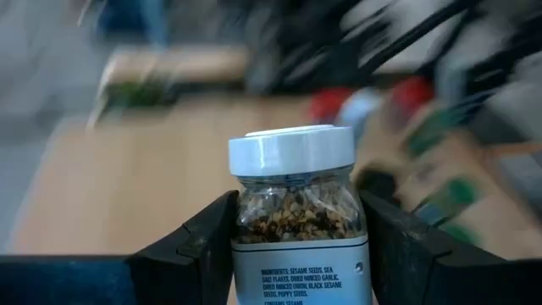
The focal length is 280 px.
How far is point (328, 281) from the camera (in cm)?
8.1
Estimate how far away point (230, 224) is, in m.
0.09
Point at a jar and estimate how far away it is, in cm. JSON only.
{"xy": [300, 242], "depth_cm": 8.2}
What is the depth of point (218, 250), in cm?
7.5
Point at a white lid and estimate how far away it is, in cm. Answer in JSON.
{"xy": [307, 148], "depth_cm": 8.2}
